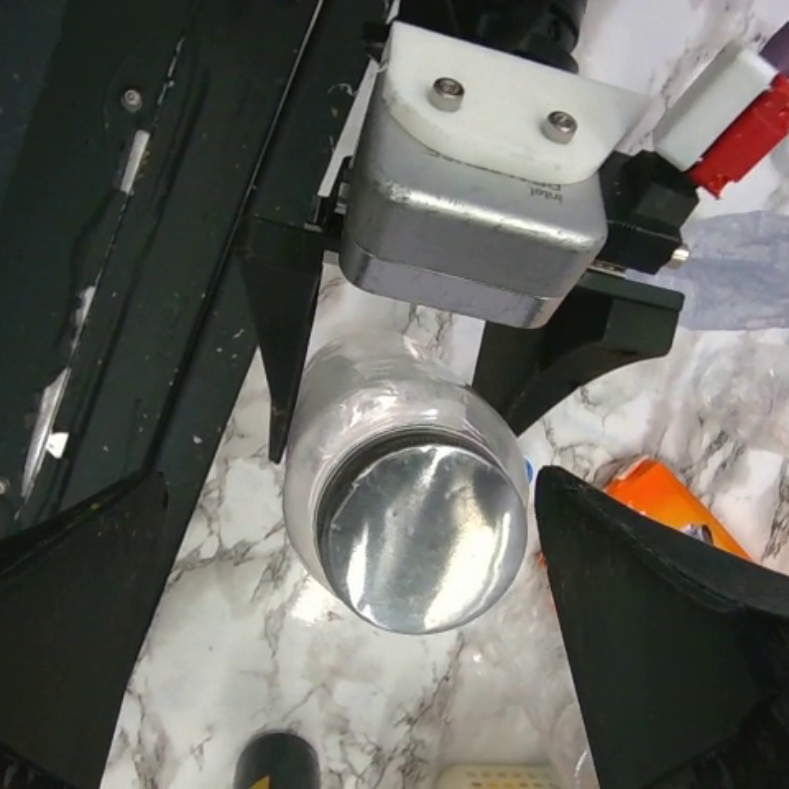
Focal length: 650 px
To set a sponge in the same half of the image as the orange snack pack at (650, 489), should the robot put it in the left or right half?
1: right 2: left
1
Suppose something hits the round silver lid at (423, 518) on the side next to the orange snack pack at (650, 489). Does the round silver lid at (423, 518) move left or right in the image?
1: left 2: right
1
